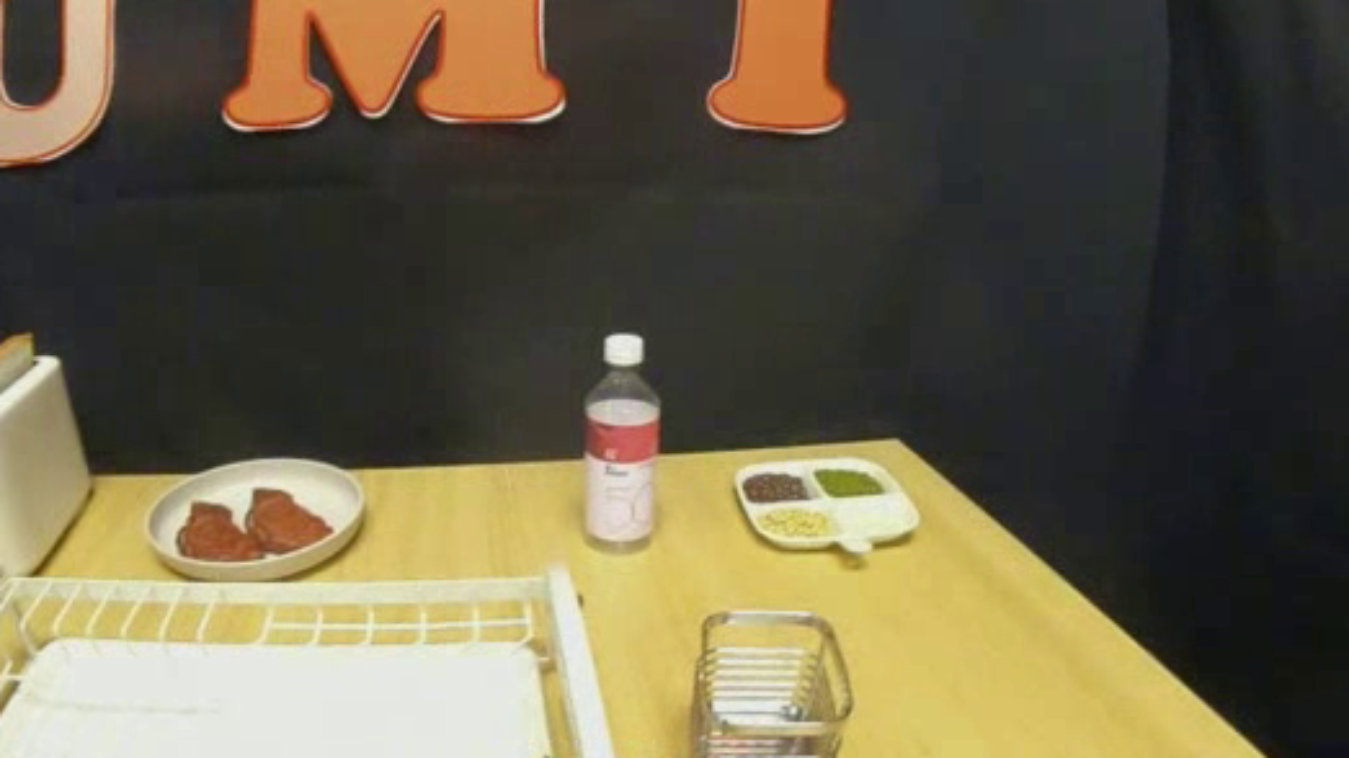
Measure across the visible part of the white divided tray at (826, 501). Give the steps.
Physical size ≈ 15.4 cm
Edges: (741, 506), (914, 506)
Size in pixels = 914 - 741 = 173 px
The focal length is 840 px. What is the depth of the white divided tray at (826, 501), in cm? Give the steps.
Distance from the camera = focal length * physical size / size in pixels = 840 * 15.4 / 173 = 74.8 cm
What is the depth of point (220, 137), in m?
0.765
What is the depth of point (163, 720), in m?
0.440
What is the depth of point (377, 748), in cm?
44.1
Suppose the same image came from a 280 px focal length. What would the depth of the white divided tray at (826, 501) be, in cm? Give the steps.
Distance from the camera = focal length * physical size / size in pixels = 280 * 15.4 / 173 = 24.9 cm
